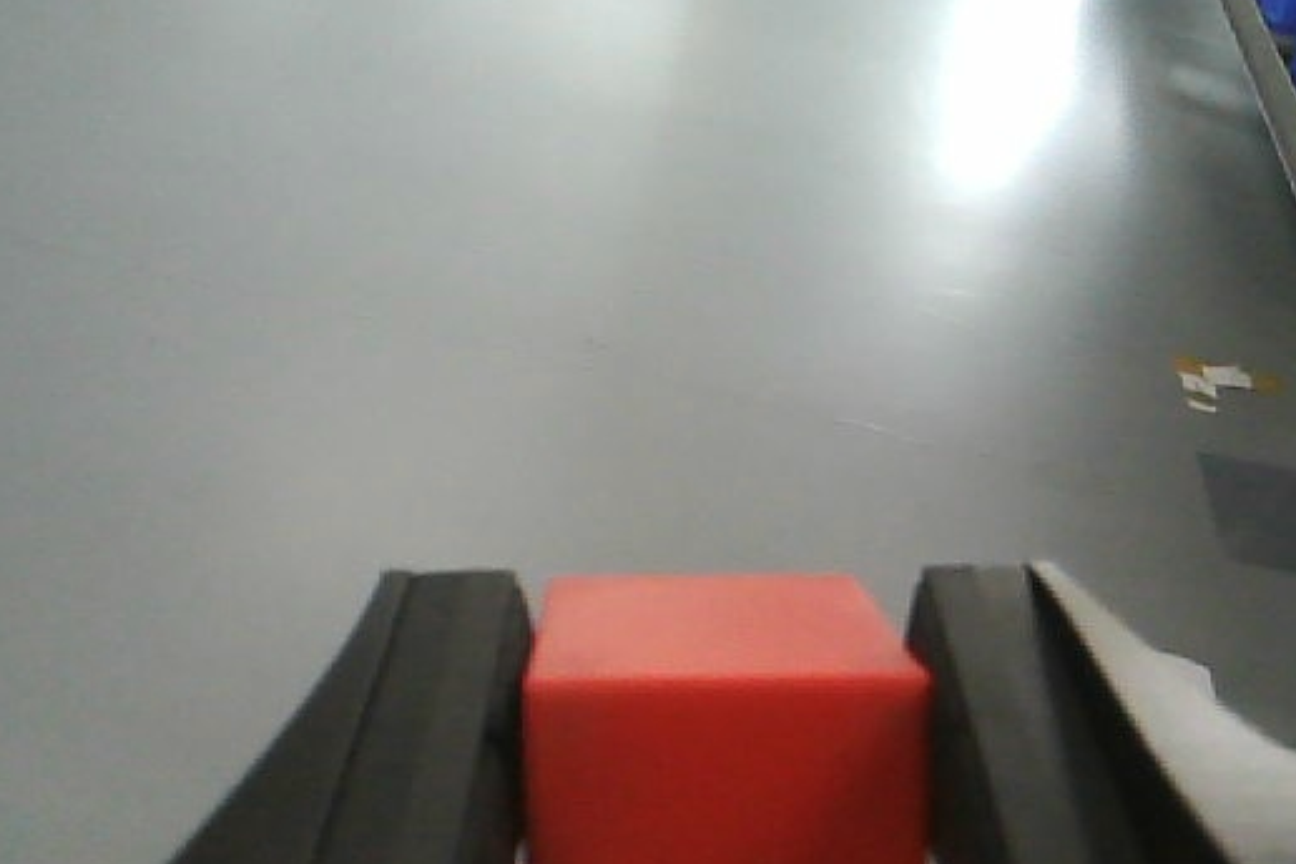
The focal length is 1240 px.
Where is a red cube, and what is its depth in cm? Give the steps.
Position in the image: (727, 722)
Endpoints: (528, 767), (925, 767)
Size in pixels = 925 - 528 = 397 px
True size ~ 3.2 cm
Depth = focal length * true size / size in pixels = 1240 * 3.2 / 397 = 10.0 cm
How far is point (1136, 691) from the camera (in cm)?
9.2
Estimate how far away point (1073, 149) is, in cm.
216.0
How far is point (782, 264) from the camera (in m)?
1.796
